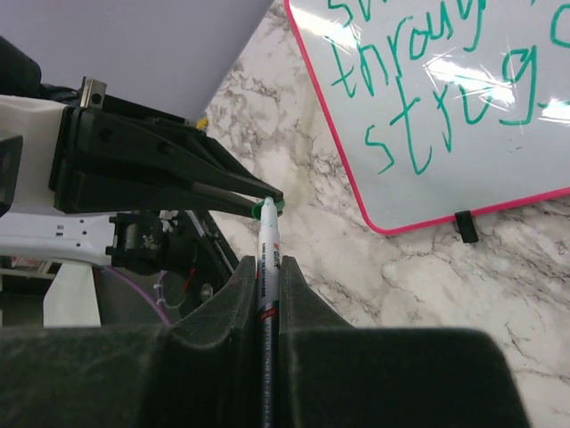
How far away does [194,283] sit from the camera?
0.589m

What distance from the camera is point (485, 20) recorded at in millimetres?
272

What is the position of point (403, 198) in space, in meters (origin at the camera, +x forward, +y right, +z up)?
(0.348, 0.115, 0.017)

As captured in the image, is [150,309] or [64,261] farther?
[150,309]

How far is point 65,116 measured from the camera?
7.56 inches

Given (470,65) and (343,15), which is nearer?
(470,65)

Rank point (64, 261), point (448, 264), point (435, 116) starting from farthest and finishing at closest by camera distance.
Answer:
1. point (64, 261)
2. point (448, 264)
3. point (435, 116)

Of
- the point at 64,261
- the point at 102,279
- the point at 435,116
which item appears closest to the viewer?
the point at 435,116

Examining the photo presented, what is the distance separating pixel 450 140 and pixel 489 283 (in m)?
0.135

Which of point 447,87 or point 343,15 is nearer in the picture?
point 447,87

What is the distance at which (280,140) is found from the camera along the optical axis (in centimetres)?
54.6

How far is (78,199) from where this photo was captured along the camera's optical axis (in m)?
0.193

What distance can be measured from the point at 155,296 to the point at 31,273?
2.353 meters

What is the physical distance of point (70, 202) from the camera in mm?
195

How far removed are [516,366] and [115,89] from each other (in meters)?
0.732

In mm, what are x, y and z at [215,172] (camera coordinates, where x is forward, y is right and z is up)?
(222, -45, 27)

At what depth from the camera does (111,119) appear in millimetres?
188

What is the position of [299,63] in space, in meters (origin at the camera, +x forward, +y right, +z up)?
(0.561, 0.020, 0.245)

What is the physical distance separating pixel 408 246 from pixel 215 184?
0.238 m

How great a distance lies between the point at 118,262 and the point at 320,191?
0.305 meters

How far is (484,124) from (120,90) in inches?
24.83

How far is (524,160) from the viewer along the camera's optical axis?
0.284 metres

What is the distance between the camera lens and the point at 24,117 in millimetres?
176
